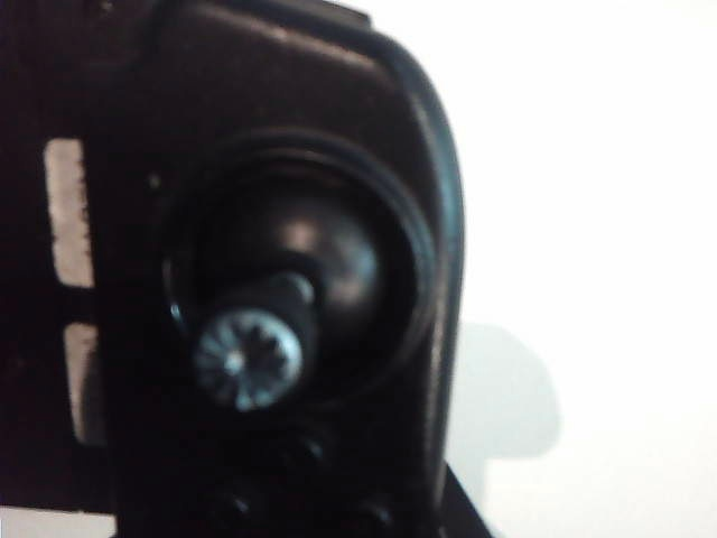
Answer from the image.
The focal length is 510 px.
From the lens, the twin stick seen at (248, 358) is about 5.7 cm away.
The left-right offset of the twin stick seen at (248, 358) with respect to the end effector is 0.4 cm to the left.
